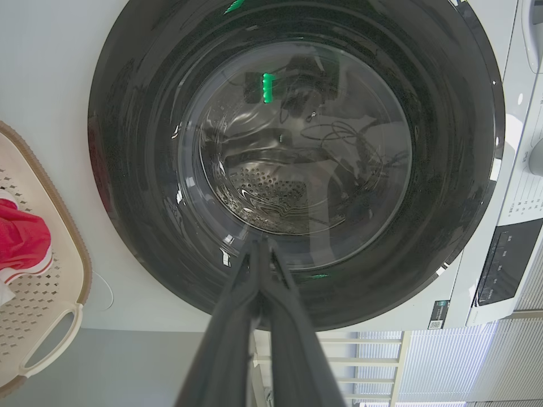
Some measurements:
**How far away from the viewer does the door near (x=297, y=142) sit? I need it in centimeters.**
34.1

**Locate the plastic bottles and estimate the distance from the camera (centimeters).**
plastic bottles not found

